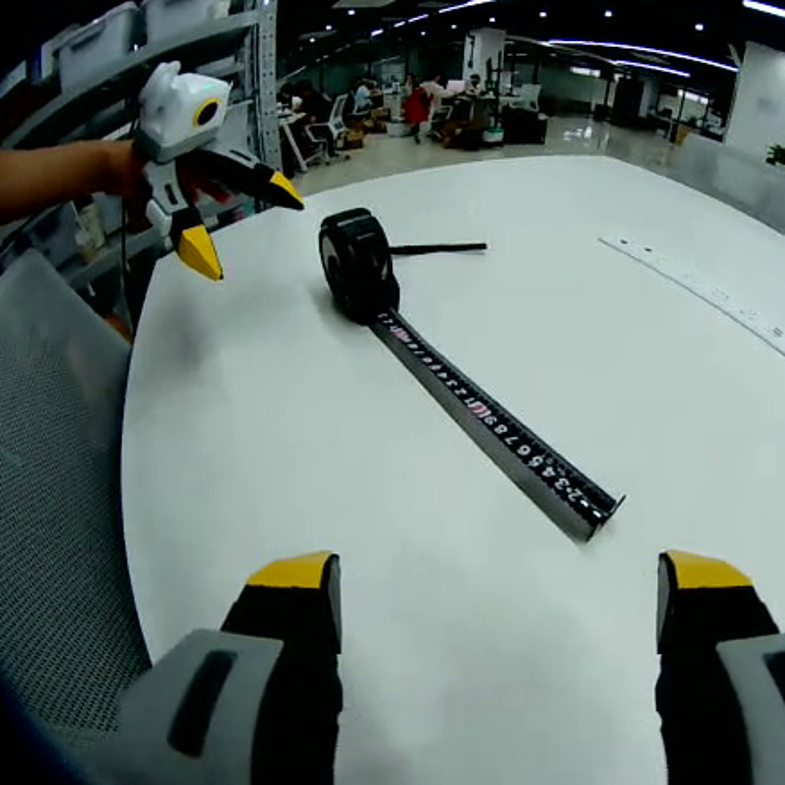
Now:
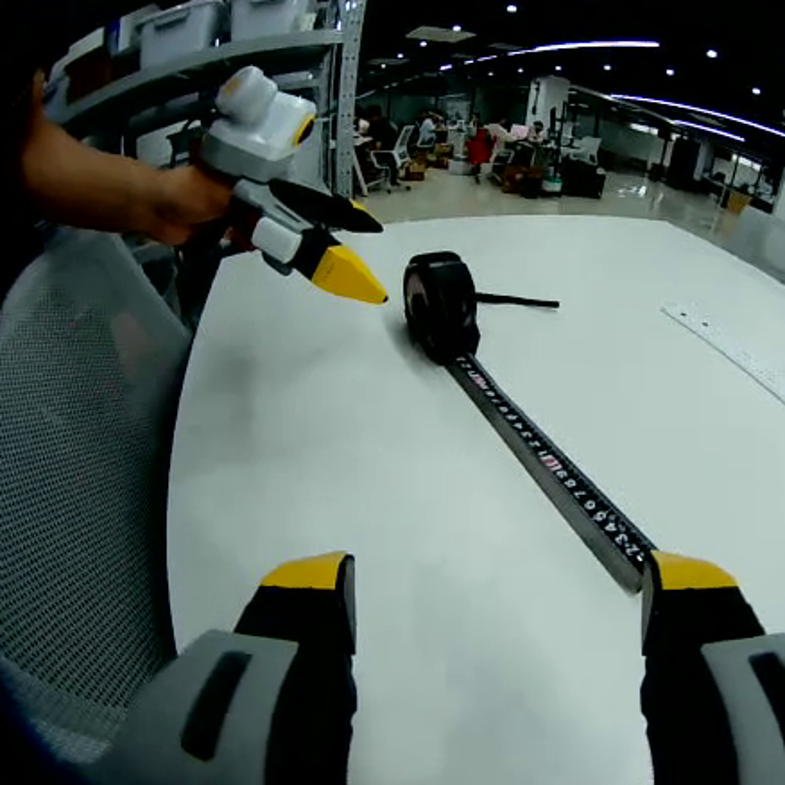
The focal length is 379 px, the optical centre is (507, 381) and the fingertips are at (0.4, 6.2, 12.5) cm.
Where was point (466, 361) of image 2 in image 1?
[388, 316]
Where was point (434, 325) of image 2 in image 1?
[351, 284]
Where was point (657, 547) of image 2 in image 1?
[605, 488]
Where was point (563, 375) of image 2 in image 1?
[492, 317]
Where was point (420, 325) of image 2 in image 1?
[338, 286]
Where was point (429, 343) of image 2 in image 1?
[346, 303]
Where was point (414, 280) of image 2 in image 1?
[326, 241]
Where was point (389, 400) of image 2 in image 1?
[319, 370]
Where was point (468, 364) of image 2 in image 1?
[390, 319]
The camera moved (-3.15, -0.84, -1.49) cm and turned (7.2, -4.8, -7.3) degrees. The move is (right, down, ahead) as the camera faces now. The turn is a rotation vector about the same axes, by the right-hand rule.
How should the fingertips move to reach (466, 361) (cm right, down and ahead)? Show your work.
Match in image 1: (388, 316)
Lens distortion: too large to triangulate
Depth ≈ 32.8 cm
Right of the camera = (x - centre x) × depth / focal length = (466 - 507) × 32.8 / 379 = -3.5 cm
Down from the camera = (y - centre y) × depth / focal length = (361 - 381) × 32.8 / 379 = -1.7 cm
From the fingertips = (right, down, depth) - fingertips = (-3.5, -1.7, 32.8) - (0.4, 6.2, 12.5) = (-3.9, -7.9, 20.3) cm
Would closing now pinch that exact spot? no
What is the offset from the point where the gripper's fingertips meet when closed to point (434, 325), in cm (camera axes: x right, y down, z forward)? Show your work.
Match in image 1: (351, 284)
Lens distortion: too large to triangulate
Depth ≈ 31.7 cm
Right of the camera ≈ -6.3 cm
Down from the camera ≈ -4.8 cm
From the fingertips = (right, down, depth) - fingertips = (-6.3, -4.8, 31.7) - (0.4, 6.2, 12.5) = (-6.7, -11.0, 19.2) cm
Would closing now pinch that exact spot? no
